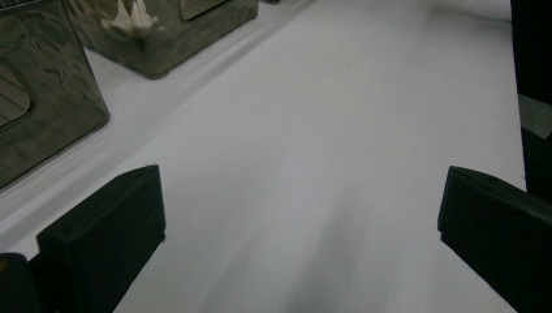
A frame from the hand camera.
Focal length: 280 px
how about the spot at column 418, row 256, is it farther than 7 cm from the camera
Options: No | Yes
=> Yes
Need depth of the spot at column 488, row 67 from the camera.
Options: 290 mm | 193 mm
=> 290 mm
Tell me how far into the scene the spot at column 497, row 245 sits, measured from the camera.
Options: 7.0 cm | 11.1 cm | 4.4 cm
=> 7.0 cm
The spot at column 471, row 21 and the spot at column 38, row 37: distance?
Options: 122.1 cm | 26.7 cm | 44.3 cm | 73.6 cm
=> 44.3 cm
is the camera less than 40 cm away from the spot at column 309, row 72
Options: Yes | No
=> Yes
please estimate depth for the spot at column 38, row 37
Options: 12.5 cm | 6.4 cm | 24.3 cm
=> 12.5 cm
